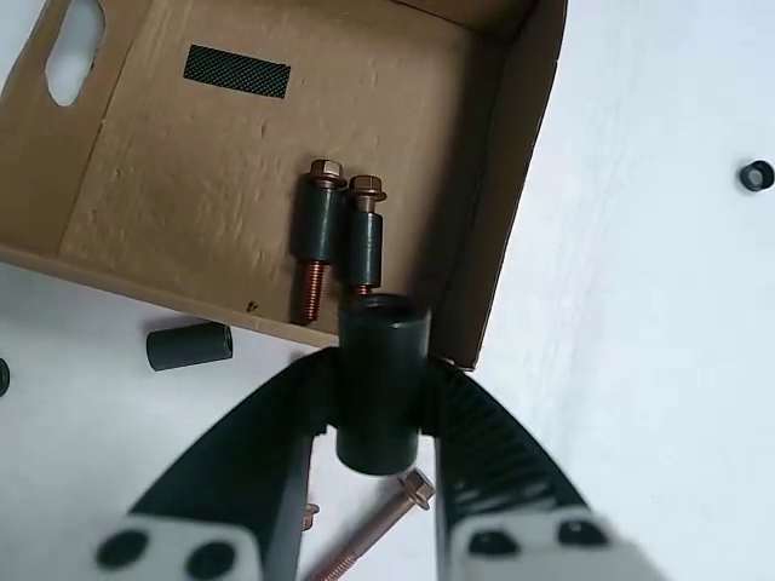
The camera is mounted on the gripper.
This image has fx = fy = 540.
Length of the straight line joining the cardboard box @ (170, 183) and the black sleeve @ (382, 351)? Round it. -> 18 centimeters
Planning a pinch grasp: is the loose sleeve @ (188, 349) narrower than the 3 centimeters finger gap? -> yes
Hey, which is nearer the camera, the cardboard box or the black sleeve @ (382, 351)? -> the black sleeve
